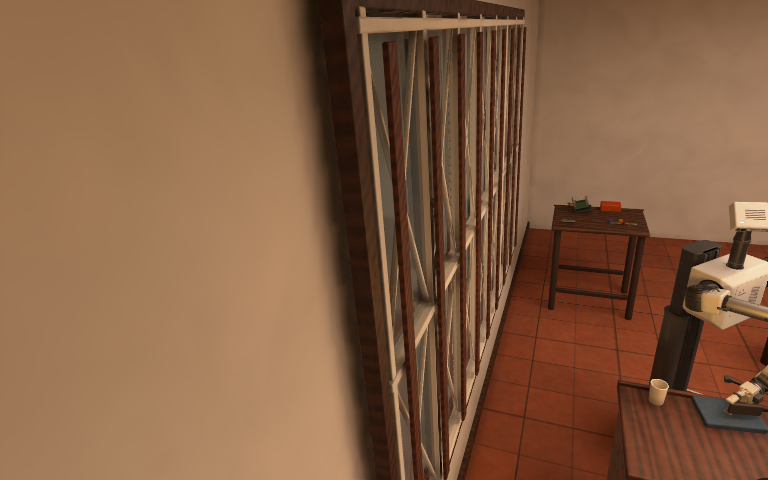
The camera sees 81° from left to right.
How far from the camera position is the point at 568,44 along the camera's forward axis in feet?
15.68

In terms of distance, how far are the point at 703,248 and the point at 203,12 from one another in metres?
2.45

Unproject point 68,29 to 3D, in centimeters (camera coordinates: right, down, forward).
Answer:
(-28.9, -19.3, 41.4)

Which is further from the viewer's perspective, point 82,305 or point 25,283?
point 82,305

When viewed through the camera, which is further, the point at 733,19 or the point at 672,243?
the point at 672,243

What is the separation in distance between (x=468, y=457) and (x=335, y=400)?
2.00 m

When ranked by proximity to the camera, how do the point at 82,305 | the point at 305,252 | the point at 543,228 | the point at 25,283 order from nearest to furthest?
the point at 25,283, the point at 82,305, the point at 305,252, the point at 543,228

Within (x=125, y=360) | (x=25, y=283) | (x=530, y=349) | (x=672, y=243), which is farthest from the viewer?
(x=672, y=243)

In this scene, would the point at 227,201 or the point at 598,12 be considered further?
the point at 598,12

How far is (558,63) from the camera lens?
4.88 metres

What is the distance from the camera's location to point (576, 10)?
463.1cm

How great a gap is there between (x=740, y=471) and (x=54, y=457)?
215.0 centimetres

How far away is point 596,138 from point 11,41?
5.47 m

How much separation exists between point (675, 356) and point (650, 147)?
10.644 ft

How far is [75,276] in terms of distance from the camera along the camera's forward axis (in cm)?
43.9

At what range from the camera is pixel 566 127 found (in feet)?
16.77

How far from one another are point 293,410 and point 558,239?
338.1 cm

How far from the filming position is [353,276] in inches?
36.86

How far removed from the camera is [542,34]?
4829 mm

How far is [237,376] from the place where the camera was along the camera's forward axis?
26.75 inches

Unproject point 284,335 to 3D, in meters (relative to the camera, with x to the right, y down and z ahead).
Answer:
(-0.174, 0.167, 0.788)

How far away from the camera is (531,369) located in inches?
133.28

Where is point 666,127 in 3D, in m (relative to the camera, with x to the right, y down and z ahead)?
(2.974, -1.184, 4.756)
